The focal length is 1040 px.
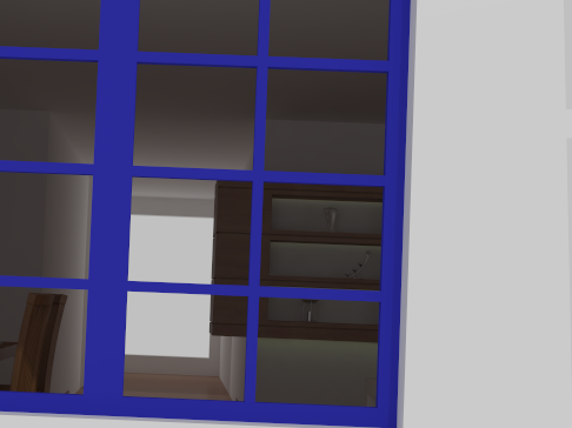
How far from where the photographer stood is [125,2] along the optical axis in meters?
3.06

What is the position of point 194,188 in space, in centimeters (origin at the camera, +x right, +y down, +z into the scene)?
(-118, -33, 1344)

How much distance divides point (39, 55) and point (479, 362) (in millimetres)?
1539

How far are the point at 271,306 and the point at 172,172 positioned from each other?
16.8ft

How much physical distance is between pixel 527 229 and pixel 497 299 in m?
0.21

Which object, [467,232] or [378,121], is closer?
[467,232]

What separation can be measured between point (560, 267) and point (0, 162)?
5.33 feet

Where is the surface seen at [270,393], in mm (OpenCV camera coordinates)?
(-124, 1393, 8091)

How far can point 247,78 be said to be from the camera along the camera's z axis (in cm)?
677

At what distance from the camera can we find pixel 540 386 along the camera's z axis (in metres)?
3.01

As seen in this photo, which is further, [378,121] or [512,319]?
[378,121]

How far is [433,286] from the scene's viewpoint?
300cm

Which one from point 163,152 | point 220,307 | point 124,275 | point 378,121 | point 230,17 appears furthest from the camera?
point 163,152

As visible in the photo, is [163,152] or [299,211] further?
[163,152]

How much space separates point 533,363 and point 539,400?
0.34ft

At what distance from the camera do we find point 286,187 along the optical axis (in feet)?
25.8

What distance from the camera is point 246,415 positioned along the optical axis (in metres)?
3.00

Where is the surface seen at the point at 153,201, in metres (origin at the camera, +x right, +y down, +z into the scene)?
(-1.88, -0.18, 14.75)

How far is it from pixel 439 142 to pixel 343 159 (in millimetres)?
5267

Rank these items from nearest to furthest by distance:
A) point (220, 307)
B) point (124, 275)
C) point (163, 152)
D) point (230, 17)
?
point (124, 275), point (230, 17), point (220, 307), point (163, 152)

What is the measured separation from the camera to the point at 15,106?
26.0 ft

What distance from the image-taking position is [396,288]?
3074mm

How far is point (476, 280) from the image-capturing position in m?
3.01
